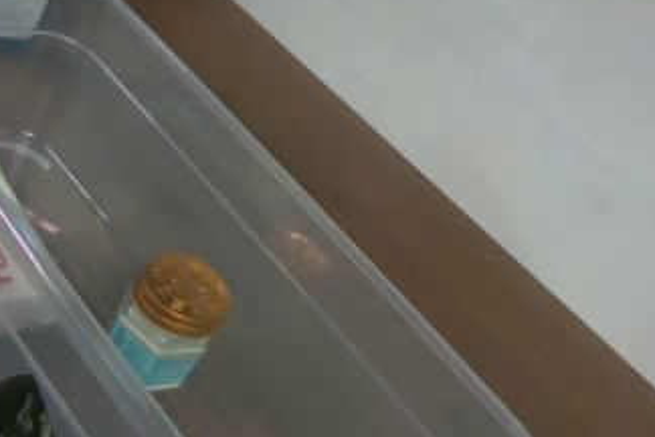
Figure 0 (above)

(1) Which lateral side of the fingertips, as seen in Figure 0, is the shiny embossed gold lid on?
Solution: left
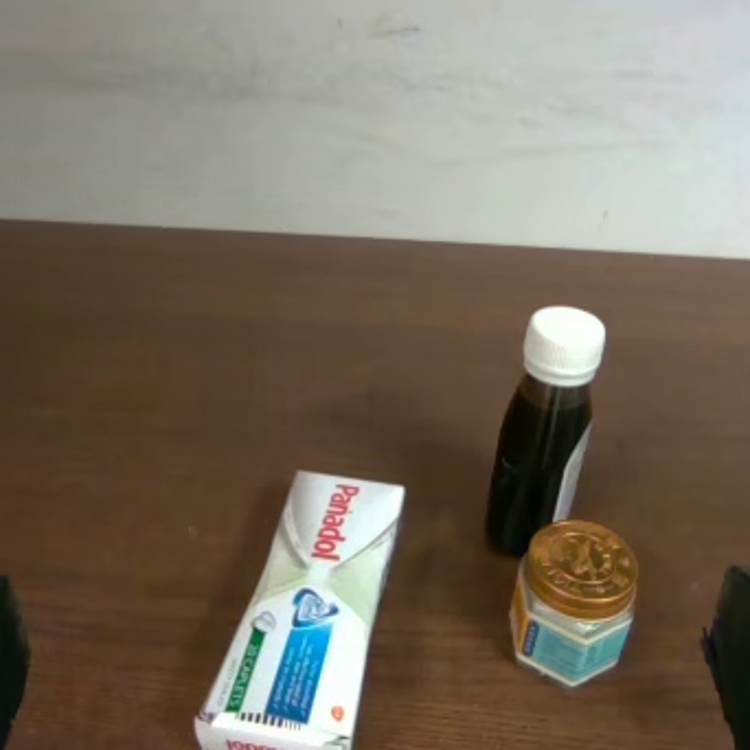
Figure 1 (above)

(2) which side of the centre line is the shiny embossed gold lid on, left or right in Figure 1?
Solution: right
